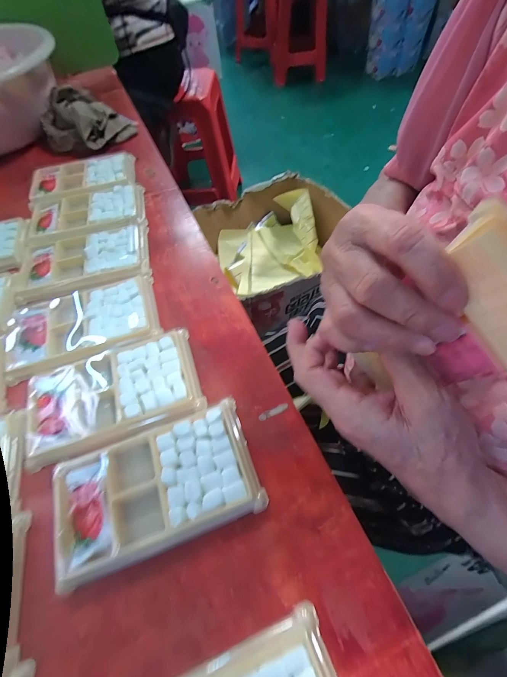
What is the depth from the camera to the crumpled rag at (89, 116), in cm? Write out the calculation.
Opposite edges: (41, 122), (136, 122)
Physical size across the line of sight ≈ 13.8 cm
Size in the image = 136 - 41 = 95 px
Focal length ≈ 300 px
Depth = focal length * physical size / size in the image = 300 * 13.8 / 95 = 43.6 cm
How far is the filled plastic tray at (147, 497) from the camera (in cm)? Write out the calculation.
Opposite edges: (53, 532), (251, 456)
Physical size across the line of sight ≈ 14.5 cm
Size in the image = sqrt((251 - 53)^2 + (532 - 456)^2) = 212 px
Depth = focal length * physical size / size in the image = 300 * 14.5 / 212 = 20.5 cm
